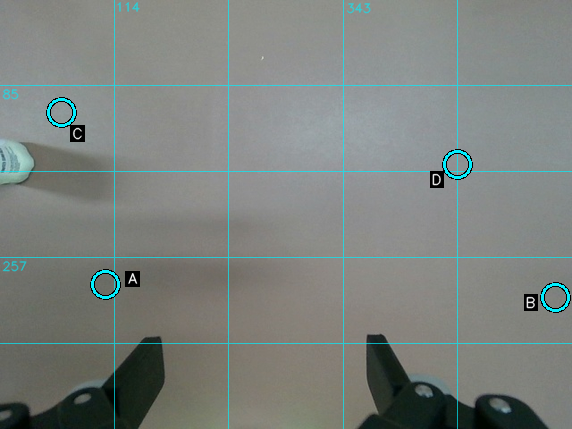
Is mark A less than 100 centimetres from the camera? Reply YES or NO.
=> YES
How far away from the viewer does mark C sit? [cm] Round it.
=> 57 centimetres
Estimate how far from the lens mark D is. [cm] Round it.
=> 61 centimetres
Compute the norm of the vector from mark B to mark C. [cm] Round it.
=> 94 centimetres
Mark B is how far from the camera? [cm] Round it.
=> 65 centimetres
